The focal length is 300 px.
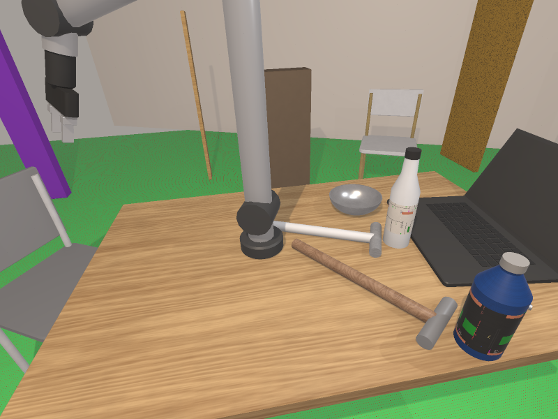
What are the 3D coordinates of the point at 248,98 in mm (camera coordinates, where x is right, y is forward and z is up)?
(-53, 525, 194)

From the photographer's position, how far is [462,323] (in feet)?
1.536

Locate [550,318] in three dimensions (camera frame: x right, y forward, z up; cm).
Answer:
(47.5, 52.1, -19.0)

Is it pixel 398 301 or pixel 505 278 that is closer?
pixel 505 278

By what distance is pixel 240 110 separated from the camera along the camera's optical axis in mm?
540

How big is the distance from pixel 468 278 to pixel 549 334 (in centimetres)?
14.1

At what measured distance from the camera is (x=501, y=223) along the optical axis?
745mm

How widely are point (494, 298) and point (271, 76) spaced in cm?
188.0

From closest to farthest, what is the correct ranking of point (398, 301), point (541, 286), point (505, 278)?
point (505, 278) < point (398, 301) < point (541, 286)

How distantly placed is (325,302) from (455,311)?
23.4cm

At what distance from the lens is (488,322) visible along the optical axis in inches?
16.79

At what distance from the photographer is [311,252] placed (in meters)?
0.666

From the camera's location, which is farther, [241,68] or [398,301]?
[398,301]

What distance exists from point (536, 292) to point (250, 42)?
2.280 feet

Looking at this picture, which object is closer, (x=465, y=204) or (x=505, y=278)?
(x=505, y=278)

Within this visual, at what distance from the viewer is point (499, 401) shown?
1178 mm

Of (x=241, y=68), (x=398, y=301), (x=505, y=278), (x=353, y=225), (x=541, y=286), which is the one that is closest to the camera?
(x=505, y=278)

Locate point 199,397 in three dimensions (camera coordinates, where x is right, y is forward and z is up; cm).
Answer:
(-11.4, 42.9, -26.9)

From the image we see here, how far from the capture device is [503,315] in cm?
41.0

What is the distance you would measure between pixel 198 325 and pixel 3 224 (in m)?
1.101

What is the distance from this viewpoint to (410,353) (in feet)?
1.556

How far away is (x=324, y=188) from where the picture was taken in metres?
0.985

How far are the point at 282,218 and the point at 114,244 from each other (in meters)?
0.440
